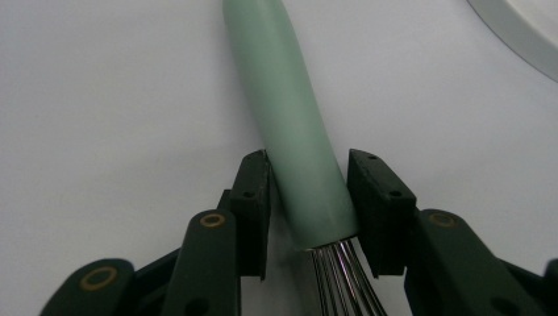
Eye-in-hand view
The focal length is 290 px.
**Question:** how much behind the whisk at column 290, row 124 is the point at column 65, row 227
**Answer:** ~2 centimeters

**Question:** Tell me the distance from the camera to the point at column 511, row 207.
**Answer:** ~11 centimeters

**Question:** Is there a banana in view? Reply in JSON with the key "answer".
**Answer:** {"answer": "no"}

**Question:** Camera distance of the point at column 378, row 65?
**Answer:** ~12 centimeters

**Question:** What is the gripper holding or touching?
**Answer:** The gripper's fingers are around the pale green handle of a utensil with metal wires, like a whisk.

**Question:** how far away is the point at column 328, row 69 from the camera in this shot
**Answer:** ~12 centimeters

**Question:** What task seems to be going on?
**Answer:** The robot seems to be picking up or putting down a utensil on a white surface.

